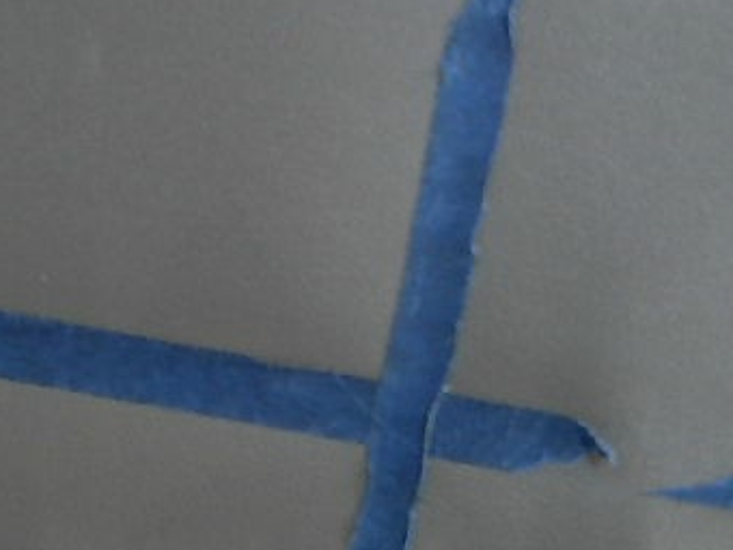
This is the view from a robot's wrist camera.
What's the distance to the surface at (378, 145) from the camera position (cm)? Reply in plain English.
The surface at (378, 145) sits about 14.7cm away.
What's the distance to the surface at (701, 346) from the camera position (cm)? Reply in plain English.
The surface at (701, 346) sits about 15.3cm away.
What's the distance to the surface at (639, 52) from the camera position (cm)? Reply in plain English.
The surface at (639, 52) sits about 15.0cm away.
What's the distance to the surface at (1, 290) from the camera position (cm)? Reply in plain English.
The surface at (1, 290) sits about 14.2cm away.
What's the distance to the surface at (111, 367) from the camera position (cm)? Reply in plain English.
The surface at (111, 367) sits about 14.4cm away.
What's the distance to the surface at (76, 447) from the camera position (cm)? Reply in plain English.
The surface at (76, 447) sits about 14.4cm away.
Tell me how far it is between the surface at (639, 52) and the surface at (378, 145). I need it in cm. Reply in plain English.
My estimate is 3.9cm.
